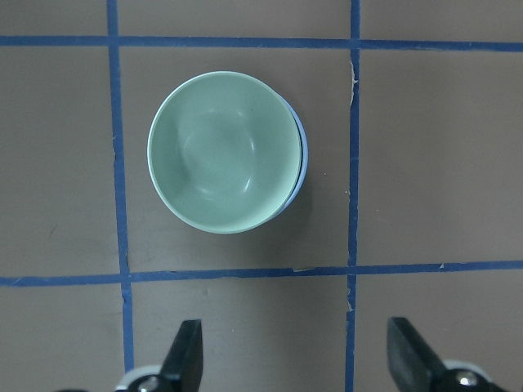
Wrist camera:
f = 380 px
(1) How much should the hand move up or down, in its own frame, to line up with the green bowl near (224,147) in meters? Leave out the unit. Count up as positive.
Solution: 0.082
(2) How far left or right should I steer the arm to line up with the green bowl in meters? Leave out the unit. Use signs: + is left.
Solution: 0.054
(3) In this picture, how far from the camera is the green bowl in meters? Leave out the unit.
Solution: 0.379
